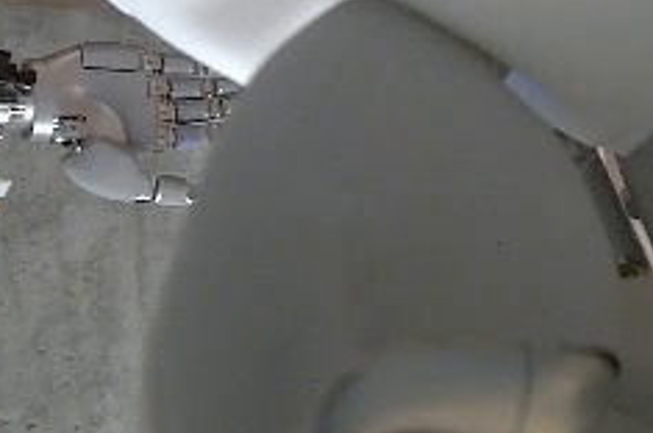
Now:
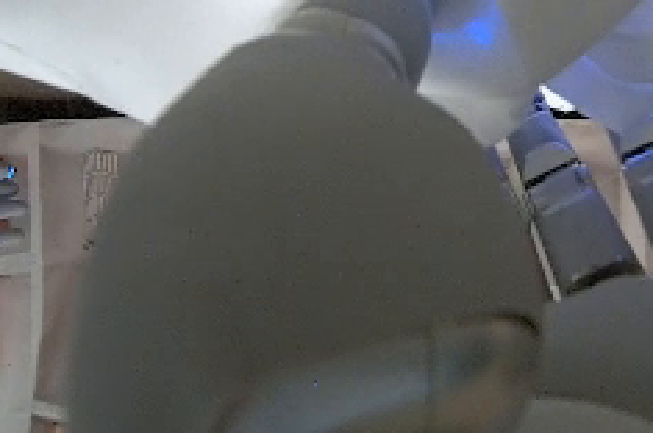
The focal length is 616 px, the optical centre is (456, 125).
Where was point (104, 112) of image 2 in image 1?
out of view
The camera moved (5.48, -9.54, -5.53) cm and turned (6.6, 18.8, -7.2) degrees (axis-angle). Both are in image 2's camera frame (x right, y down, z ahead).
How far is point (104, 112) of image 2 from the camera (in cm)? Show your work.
In image 1: out of view, so can't triangulate
Depth ≈ 90.4 cm
